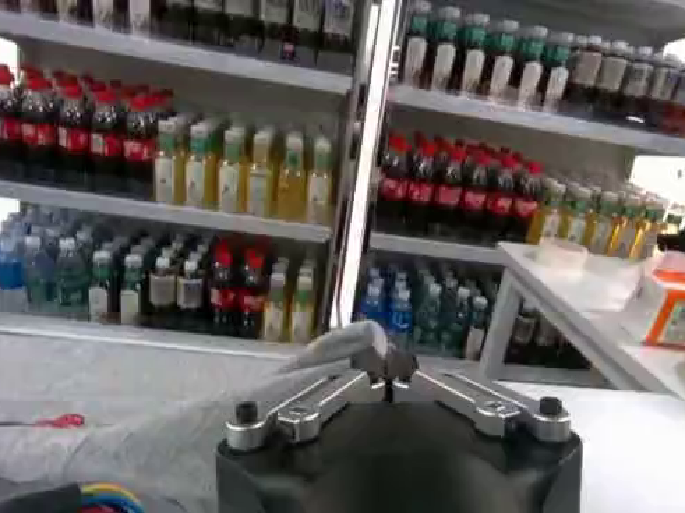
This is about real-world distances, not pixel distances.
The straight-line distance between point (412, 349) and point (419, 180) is 46 centimeters.
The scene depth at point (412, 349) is 127 centimeters.
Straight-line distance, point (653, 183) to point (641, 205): 34 centimeters.
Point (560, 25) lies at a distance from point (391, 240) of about 87 centimeters.
